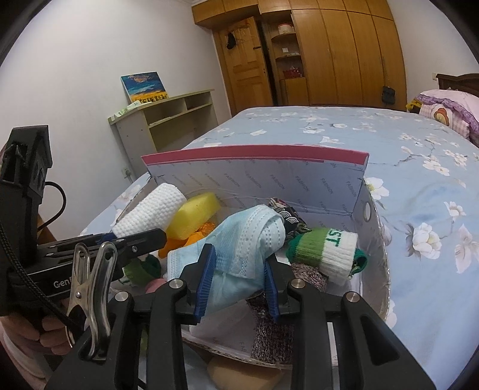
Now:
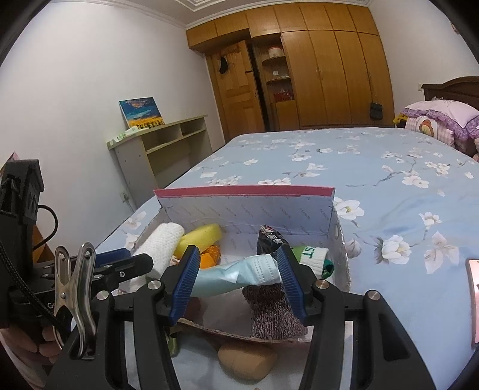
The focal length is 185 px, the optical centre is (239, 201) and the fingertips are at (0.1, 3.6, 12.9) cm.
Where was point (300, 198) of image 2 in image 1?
[324, 164]
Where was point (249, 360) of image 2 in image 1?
[247, 382]
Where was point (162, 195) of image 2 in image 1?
[150, 161]
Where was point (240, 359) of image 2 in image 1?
[235, 381]
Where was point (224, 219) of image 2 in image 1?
[225, 190]
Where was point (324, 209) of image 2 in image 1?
[352, 181]
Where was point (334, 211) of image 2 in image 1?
[364, 185]
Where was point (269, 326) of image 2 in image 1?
[279, 345]
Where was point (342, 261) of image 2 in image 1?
[377, 252]
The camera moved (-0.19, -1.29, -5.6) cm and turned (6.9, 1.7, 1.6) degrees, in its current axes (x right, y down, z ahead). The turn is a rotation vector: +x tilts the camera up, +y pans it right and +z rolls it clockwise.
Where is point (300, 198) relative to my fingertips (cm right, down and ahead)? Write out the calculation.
In image 1: (324, 164)
Lens distortion: too large to triangulate
Depth ~ 21.8 cm
Right of the camera ~ 7.5 cm
Down from the camera ~ -0.4 cm
Offset = (right, down, depth) - fingertips = (7.5, -0.4, 21.8) - (0.1, 3.6, 12.9) = (7.4, -4.0, 8.9) cm
Between the fingers? no
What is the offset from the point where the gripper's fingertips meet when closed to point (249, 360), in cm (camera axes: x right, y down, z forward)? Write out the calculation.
In image 1: (247, 382)
Lens distortion: too large to triangulate
Depth ~ 11.6 cm
Right of the camera ~ 0.8 cm
Down from the camera ~ 13.7 cm
Offset = (right, down, depth) - fingertips = (0.8, 13.7, 11.6) - (0.1, 3.6, 12.9) = (0.7, 10.1, -1.3) cm
Between the fingers? no
